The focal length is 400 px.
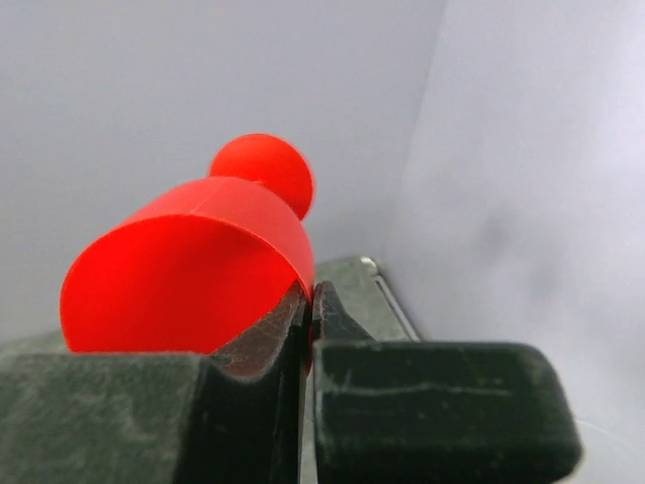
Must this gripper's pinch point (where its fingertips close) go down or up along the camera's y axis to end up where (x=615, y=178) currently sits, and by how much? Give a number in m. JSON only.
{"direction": "up", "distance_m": 0.074}

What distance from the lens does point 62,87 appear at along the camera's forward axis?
1.462ft

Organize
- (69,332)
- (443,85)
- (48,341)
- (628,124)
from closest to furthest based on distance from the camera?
(69,332), (628,124), (443,85), (48,341)

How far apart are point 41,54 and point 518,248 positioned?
593 millimetres

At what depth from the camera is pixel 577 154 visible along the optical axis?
400 millimetres

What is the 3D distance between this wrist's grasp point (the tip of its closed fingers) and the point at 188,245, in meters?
0.068

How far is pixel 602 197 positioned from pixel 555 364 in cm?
22.2

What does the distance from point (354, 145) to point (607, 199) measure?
0.374 meters

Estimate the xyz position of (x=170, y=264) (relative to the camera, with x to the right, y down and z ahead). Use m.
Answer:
(-0.070, 0.011, 0.173)

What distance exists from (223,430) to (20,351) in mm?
859

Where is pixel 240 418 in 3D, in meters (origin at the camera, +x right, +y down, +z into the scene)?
(-0.010, 0.020, 0.044)

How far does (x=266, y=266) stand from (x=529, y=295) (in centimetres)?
43.1

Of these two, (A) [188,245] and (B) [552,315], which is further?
(B) [552,315]

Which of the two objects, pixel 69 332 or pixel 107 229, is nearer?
pixel 69 332

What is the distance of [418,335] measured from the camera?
0.775m

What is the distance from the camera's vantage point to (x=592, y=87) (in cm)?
37.2

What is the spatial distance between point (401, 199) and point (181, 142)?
411mm

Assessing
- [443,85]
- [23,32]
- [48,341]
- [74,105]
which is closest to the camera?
[23,32]

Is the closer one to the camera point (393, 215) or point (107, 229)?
point (107, 229)

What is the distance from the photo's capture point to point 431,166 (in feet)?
2.122

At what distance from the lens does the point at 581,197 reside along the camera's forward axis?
40.8 cm

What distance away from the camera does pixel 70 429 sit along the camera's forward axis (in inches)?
1.19

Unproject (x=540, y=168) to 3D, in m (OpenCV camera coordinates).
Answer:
(0.239, -0.080, 0.446)

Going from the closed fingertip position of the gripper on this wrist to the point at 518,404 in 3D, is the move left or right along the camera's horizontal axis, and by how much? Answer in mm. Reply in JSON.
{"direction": "right", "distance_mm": 18}

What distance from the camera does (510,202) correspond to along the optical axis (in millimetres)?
500

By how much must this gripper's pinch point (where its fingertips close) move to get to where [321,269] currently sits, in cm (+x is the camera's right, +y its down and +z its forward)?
(-1.5, 4.9, 71.4)

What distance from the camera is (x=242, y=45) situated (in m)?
0.480
